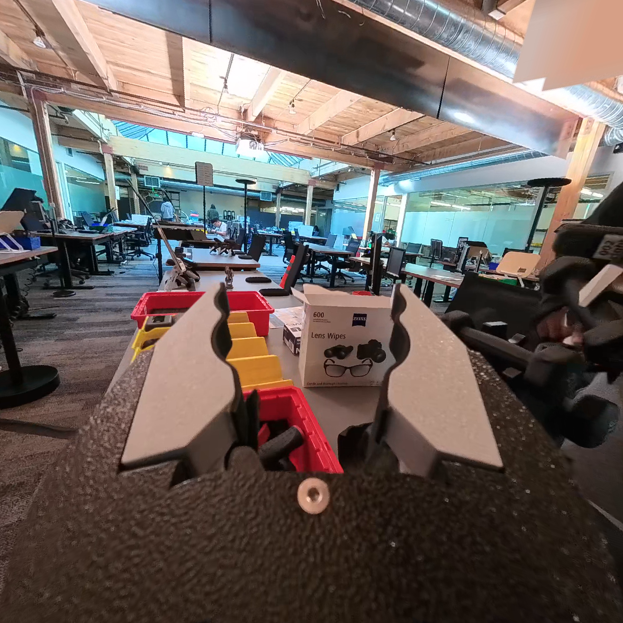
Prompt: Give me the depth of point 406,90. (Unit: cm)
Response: about 261.4 centimeters

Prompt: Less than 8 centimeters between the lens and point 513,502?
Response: yes

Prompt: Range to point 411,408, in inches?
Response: about 2.8 inches

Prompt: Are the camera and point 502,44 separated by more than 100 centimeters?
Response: yes

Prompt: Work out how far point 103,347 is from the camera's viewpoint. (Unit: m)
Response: about 2.340 meters

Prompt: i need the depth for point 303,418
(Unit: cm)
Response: about 42.8 centimeters

